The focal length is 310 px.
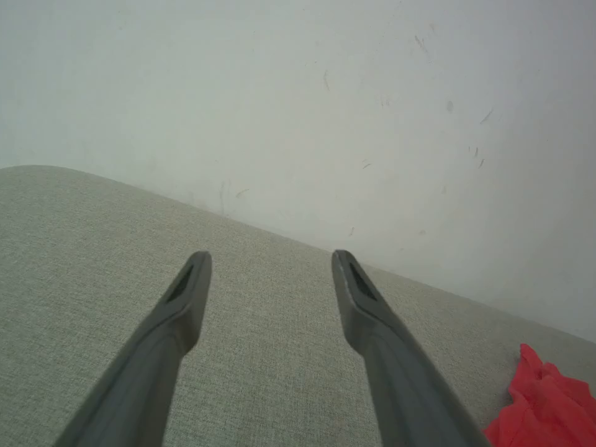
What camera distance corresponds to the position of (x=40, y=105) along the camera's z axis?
531mm

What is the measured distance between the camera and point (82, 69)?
503mm

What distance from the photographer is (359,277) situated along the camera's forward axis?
0.094 metres

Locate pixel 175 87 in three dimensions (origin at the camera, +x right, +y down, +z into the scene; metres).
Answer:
(-0.211, -0.235, 0.510)

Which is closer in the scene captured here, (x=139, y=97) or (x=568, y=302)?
(x=139, y=97)

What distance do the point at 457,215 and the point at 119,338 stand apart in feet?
1.863

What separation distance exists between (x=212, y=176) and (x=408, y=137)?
0.359 m

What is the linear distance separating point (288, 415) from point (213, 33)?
0.524 metres

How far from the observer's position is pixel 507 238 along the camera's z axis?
59.5cm

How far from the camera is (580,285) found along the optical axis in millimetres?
633

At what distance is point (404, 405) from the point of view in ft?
0.198

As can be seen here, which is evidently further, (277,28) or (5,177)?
(277,28)

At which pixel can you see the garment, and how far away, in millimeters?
(558,410), 256 millimeters

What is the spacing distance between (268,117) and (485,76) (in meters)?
0.350

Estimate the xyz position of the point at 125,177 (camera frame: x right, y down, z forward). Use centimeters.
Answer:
(-34.1, -9.0, 58.7)

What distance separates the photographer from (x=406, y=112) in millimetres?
508

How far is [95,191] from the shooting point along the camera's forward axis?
0.405 metres

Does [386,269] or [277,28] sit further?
[386,269]
